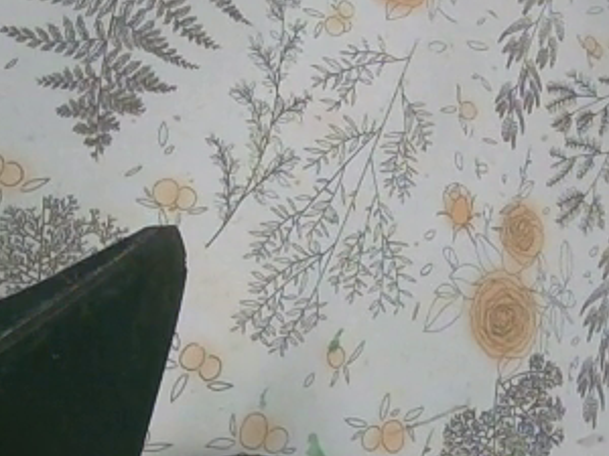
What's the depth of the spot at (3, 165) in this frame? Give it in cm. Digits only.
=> 28.3
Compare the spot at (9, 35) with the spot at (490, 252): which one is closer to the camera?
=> spot at (9, 35)
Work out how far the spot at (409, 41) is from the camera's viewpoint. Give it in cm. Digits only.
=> 36.1
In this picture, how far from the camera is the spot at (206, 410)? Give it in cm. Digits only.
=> 30.3
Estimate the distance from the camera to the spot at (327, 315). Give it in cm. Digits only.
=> 32.8
